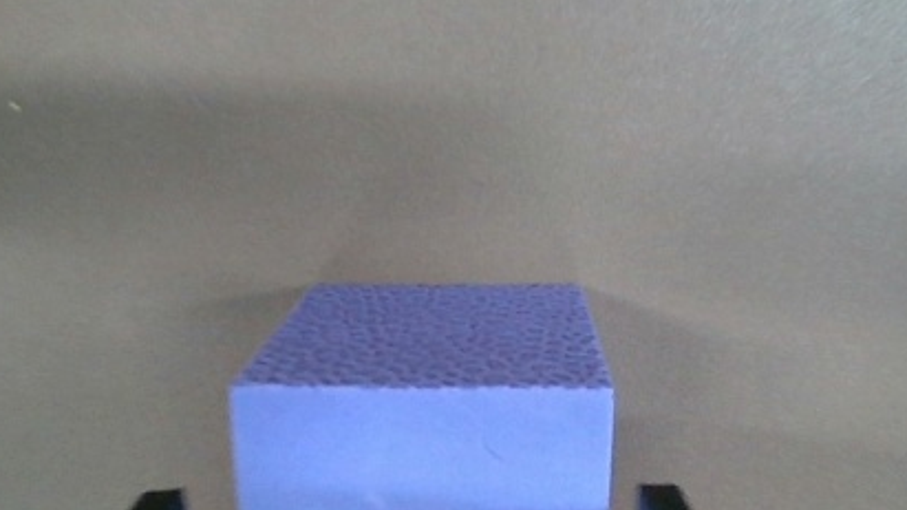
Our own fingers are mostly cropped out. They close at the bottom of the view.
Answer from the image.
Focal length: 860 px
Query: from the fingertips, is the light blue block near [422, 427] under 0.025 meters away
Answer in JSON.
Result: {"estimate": false}
